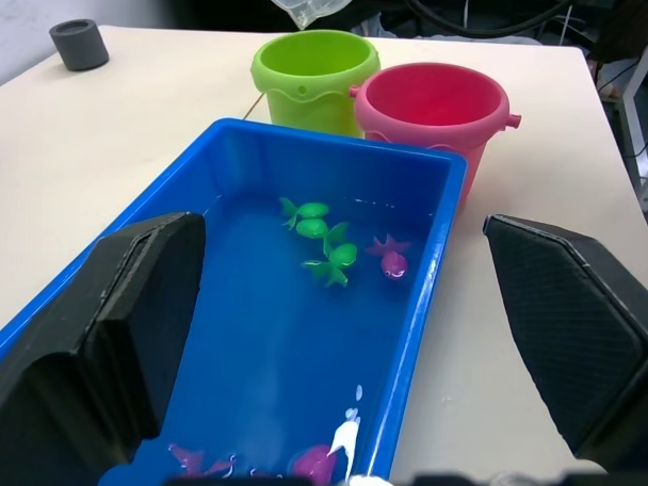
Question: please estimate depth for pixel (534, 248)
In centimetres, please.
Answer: About 8.1 centimetres from the camera.

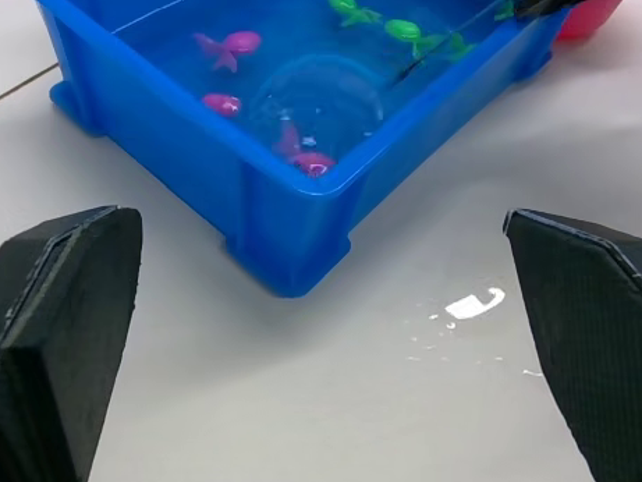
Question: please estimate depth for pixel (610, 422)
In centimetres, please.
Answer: About 7.2 centimetres from the camera.

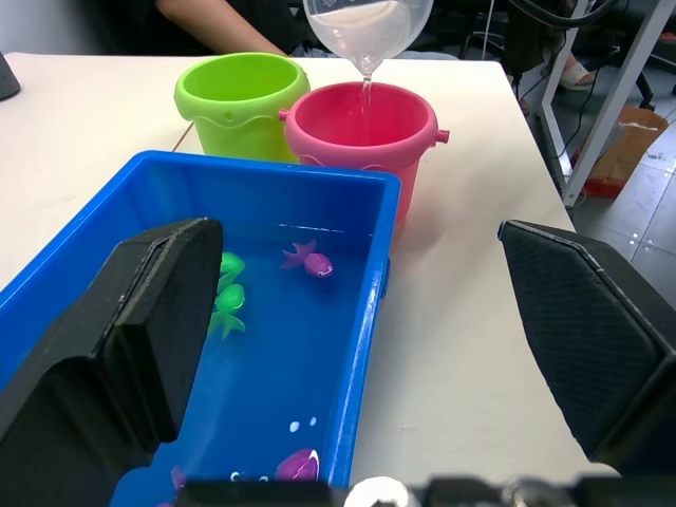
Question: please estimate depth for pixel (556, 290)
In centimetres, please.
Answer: About 7.8 centimetres from the camera.

